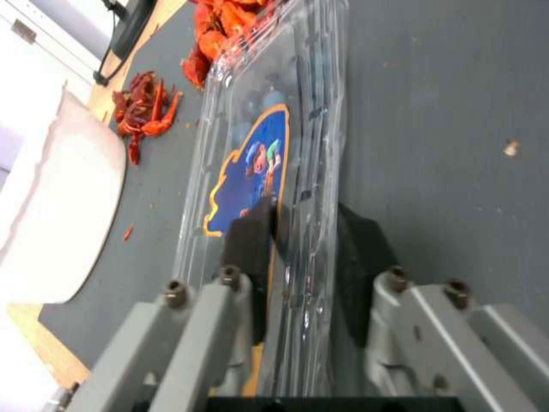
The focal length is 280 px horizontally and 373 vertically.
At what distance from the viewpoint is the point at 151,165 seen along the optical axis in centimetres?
32.0

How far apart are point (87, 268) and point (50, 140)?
0.12 meters

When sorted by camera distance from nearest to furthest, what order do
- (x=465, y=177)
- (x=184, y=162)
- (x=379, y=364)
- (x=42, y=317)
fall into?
(x=379, y=364), (x=465, y=177), (x=184, y=162), (x=42, y=317)

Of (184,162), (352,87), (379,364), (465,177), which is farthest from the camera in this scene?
(184,162)

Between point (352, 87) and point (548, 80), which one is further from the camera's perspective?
point (352, 87)

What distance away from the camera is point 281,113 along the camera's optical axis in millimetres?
159

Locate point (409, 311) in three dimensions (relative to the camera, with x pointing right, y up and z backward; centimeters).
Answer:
(3.6, -2.1, -7.4)

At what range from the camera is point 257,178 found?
15.6 cm

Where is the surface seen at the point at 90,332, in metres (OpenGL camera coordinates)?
(-0.196, -0.099, -0.294)

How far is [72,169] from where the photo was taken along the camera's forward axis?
0.30 metres

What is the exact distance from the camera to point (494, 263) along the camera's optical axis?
0.318 feet

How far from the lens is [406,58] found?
0.474ft

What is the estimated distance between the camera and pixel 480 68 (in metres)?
0.12

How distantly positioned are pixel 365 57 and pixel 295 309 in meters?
0.12

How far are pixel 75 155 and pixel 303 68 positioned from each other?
0.925 feet

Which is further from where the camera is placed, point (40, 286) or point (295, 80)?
point (40, 286)

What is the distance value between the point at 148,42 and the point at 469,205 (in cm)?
55.4

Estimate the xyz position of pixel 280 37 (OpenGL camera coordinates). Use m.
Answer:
(0.004, 0.083, -0.180)

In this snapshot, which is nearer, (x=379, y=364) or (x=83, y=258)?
(x=379, y=364)

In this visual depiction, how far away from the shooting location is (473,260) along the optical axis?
101 millimetres

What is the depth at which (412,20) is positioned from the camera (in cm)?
14.9

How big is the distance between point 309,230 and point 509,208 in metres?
0.07

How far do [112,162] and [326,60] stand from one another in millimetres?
305
